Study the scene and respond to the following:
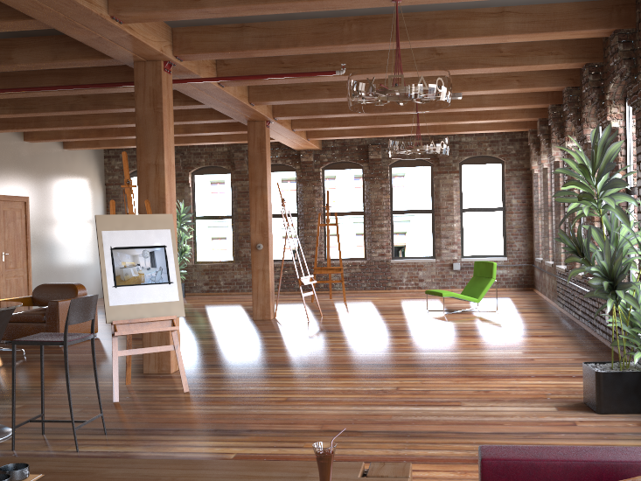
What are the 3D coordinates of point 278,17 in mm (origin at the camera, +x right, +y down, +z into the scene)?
(-393, -2098, 7292)

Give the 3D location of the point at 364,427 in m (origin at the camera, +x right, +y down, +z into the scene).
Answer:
(0.31, 1.30, 5.40)

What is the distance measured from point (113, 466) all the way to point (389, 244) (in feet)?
45.8

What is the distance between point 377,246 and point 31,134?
7.17 meters

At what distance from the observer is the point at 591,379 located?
5.66m

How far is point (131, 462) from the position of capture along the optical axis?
9.42ft

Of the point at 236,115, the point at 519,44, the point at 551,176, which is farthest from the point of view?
the point at 551,176

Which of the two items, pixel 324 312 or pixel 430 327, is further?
pixel 324 312

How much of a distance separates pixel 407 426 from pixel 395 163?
11.7 meters

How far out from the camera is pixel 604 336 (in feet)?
29.0

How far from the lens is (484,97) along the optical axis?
1143cm

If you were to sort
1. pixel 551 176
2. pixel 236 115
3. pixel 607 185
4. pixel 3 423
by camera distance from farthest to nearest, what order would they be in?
pixel 551 176 → pixel 236 115 → pixel 3 423 → pixel 607 185

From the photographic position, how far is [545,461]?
2.58 m

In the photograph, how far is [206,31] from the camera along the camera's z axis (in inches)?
297

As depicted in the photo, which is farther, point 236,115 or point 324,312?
point 324,312

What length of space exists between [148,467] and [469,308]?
10.5m

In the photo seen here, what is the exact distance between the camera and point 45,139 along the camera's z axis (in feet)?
46.3

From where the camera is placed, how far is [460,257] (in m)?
16.4

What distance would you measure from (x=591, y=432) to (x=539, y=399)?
1.01 metres

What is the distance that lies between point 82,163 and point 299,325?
25.0ft

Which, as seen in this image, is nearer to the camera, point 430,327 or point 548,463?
point 548,463

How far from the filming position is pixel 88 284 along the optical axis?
54.4 ft

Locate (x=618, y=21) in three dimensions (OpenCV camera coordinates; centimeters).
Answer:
(269, -198, 693)
